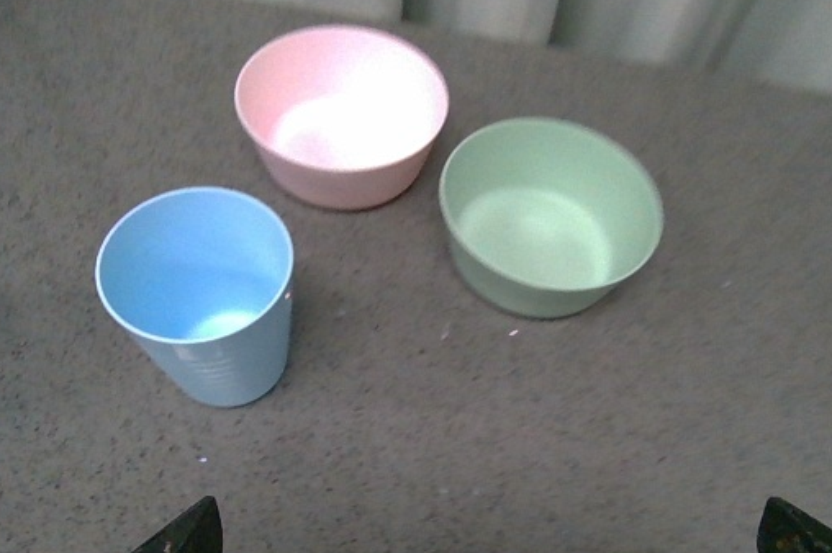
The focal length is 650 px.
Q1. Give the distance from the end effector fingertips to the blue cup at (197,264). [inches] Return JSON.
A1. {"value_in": 9.6}

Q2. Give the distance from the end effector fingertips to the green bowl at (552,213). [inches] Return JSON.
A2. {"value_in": 12.9}

